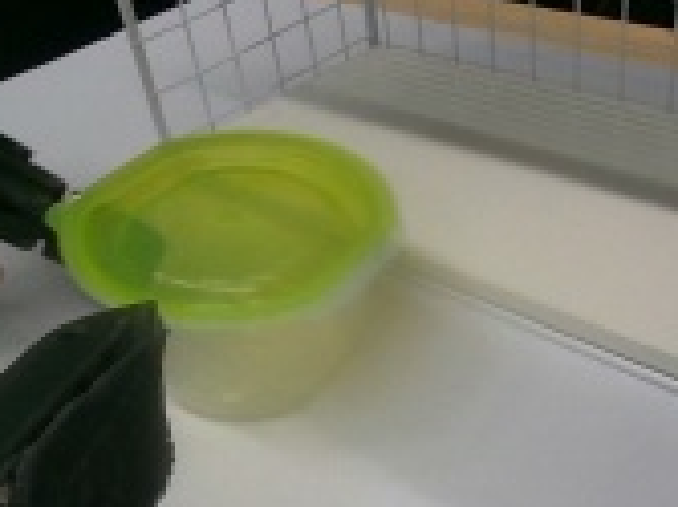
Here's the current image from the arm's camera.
### Guess how far the spot at pixel 294,391 is from the lens. Give it in centimeters.
30.4 centimeters

### Tell me the distance from the viewpoint to the spot at pixel 399,314. Give it in centimeters.
33.6 centimeters

### Which object has the greater depth, the spot at pixel 505,87 or the spot at pixel 533,168?
The spot at pixel 505,87

### Depth of the spot at pixel 379,119 from the viewer? Give it in centimeters.
44.3 centimeters

### Am I right that the spot at pixel 79,237 is closer to the camera than the spot at pixel 200,46, or not? Reply YES or NO.
YES

### Checking: how far is the spot at pixel 200,46 from the spot at pixel 399,314? Give it in centimeters.
32.3 centimeters

